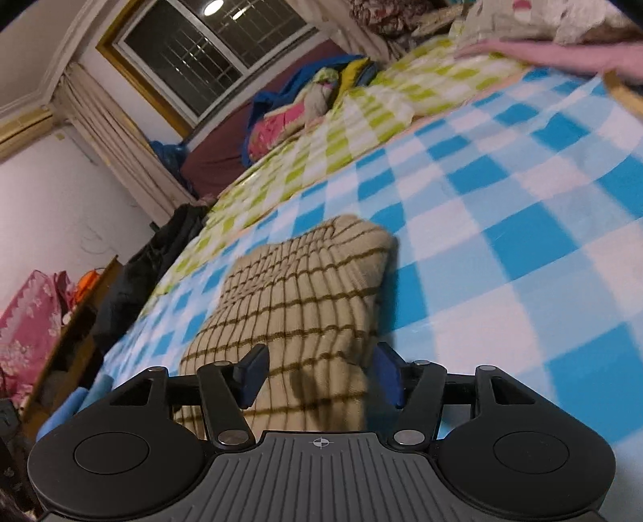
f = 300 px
What's the z-distance of the folded striped sweater at (305, 297) from the camera? Give it in mm. Use a full sentence.
=> The camera is separated from the folded striped sweater at (305, 297) by 181 mm.
Would you say the spot at (460, 175) or the spot at (75, 353) is farther from the camera? Use a full sentence.
=> Checking the spot at (460, 175) against the spot at (75, 353), the farther from the camera turns out to be the spot at (75, 353).
How far apart, point to point, are the spot at (460, 175) and the spot at (199, 105)? Give it in mm. Use a full sentence.
=> As the crow flies, the spot at (460, 175) to the spot at (199, 105) is 2603 mm.
Pick the nearer of the spot at (198, 286) and the spot at (199, 105). Use a full sentence.
=> Of the spot at (198, 286) and the spot at (199, 105), the shallower in depth is the spot at (198, 286).
What's the camera depth reading for the spot at (170, 308)? Give it in mm. Use a full sentence.
=> The estimated depth of the spot at (170, 308) from the camera is 603 mm.
Distance from the folded striped sweater at (305, 297) to the spot at (198, 286)? Give it in mm. Use a full sentence.
=> The vector from the spot at (198, 286) to the folded striped sweater at (305, 297) has a length of 459 mm.
